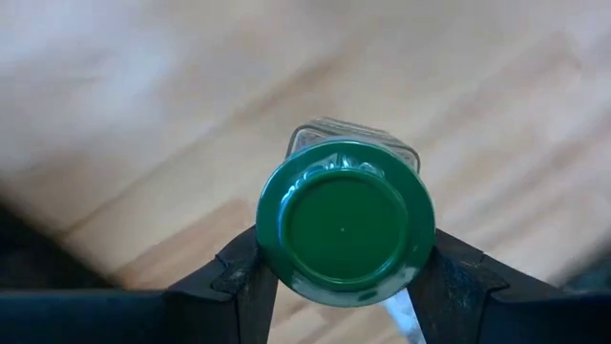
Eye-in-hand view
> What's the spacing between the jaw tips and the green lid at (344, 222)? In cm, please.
3.5cm
